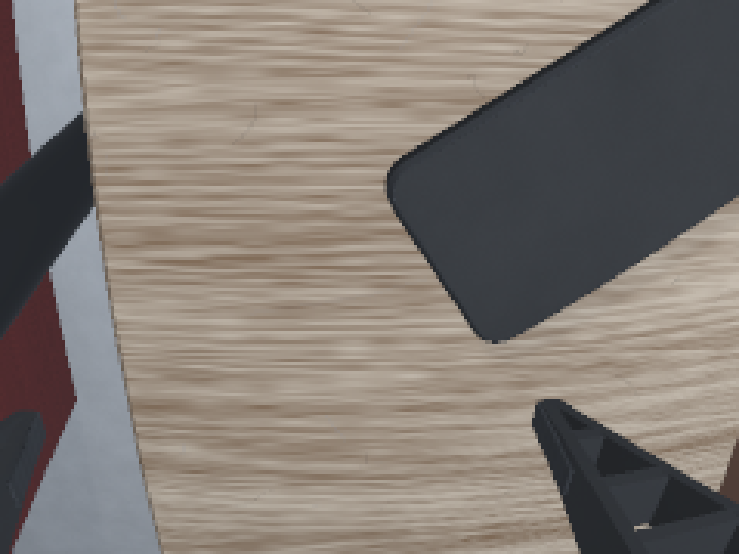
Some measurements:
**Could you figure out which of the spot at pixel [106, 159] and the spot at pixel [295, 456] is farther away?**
spot at pixel [295, 456]

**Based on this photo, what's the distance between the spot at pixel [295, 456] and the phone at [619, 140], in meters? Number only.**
0.150

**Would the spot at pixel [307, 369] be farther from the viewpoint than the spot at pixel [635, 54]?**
Yes.

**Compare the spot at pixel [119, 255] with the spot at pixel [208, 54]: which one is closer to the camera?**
spot at pixel [208, 54]

